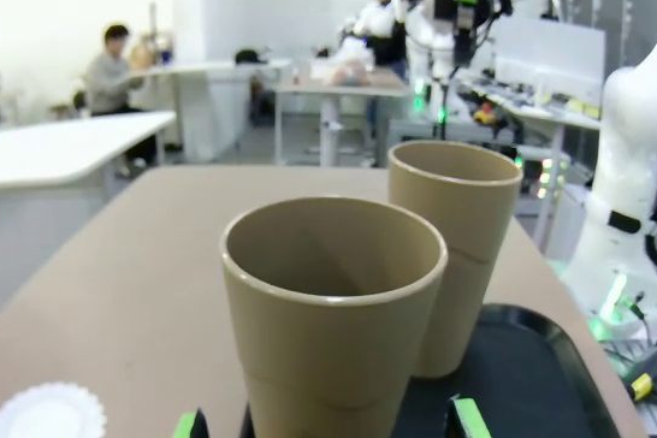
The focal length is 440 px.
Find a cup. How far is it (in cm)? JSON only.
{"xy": [333, 277], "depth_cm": 21.7}
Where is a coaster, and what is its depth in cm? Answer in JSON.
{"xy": [45, 433], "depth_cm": 26.7}
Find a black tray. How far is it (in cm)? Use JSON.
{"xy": [524, 373], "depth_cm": 31.2}
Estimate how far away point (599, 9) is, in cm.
295.8
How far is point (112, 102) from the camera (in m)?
3.054
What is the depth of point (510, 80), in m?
1.819
